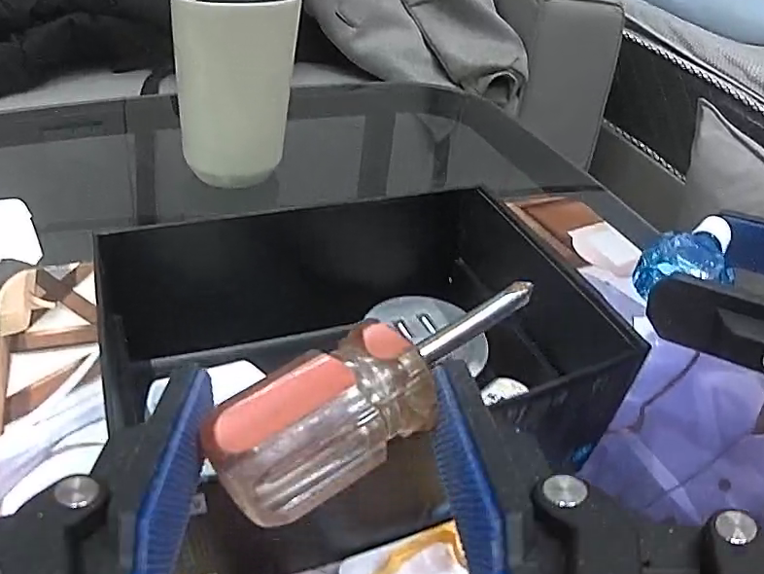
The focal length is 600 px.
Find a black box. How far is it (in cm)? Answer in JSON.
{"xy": [264, 288], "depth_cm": 25.8}
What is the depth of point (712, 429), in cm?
23.6
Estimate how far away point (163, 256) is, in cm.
23.2
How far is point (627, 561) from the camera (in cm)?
5.9
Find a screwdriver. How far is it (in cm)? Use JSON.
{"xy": [313, 428], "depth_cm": 10.1}
